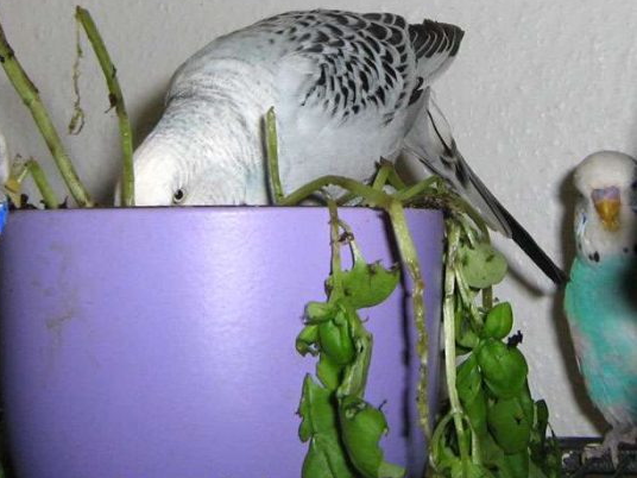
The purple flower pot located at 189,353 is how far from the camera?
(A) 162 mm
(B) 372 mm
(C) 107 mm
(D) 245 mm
B
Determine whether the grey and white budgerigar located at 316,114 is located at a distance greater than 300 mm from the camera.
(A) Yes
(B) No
A
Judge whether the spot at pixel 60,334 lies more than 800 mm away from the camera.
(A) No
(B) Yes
A
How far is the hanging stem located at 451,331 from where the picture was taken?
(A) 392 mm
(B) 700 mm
A
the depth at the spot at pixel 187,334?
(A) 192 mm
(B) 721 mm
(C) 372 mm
C
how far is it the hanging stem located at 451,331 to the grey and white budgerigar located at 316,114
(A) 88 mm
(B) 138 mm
B
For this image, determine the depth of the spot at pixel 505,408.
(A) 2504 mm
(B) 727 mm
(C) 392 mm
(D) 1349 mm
C
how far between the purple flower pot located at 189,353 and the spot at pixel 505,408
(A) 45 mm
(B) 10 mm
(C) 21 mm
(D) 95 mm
D
